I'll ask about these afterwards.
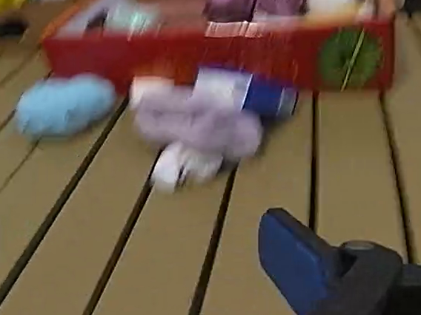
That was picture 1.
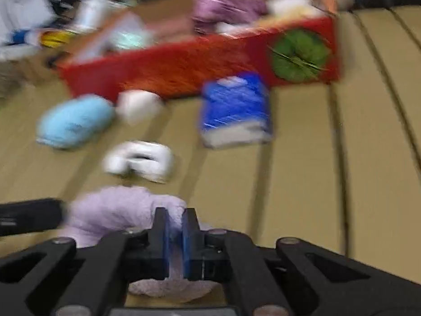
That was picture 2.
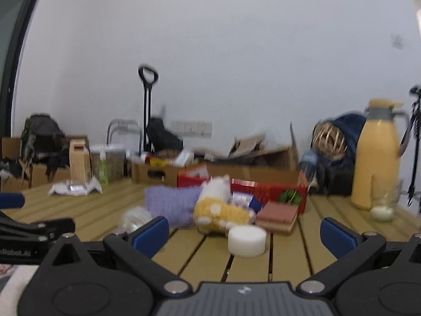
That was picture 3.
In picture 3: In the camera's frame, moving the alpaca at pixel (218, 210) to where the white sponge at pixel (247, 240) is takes 4.9 centimetres to the right, 3.3 centimetres down and 6.1 centimetres back.
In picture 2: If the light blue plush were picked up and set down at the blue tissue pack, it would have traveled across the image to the right.
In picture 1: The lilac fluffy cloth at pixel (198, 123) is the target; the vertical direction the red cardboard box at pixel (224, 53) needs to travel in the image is down.
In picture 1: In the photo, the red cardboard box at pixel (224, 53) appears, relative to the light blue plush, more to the right.
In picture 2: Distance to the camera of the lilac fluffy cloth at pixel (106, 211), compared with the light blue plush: closer.
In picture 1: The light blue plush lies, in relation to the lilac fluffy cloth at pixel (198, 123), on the left side of it in the image.
